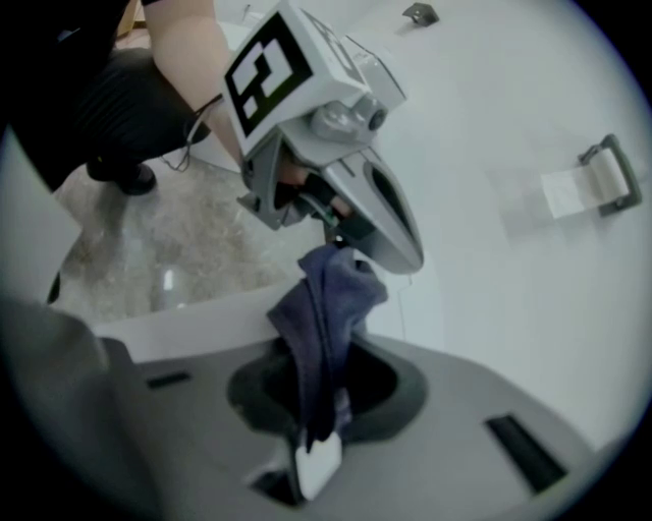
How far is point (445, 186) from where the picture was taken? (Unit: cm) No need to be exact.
It's roughly 37cm from the lens.
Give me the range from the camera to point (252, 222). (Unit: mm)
Close to 598mm.
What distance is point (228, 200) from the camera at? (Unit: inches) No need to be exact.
About 21in from the camera.
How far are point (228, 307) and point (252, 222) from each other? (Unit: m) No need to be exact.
Looks like 0.61m.
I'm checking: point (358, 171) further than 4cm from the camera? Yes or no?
Yes.
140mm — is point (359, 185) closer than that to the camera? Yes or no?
Yes.
